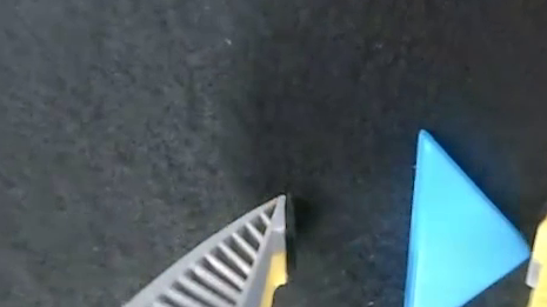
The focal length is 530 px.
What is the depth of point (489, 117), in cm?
10.8
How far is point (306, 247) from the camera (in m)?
0.120
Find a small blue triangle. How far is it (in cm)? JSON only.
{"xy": [466, 245], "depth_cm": 11.0}
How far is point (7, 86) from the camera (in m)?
0.114
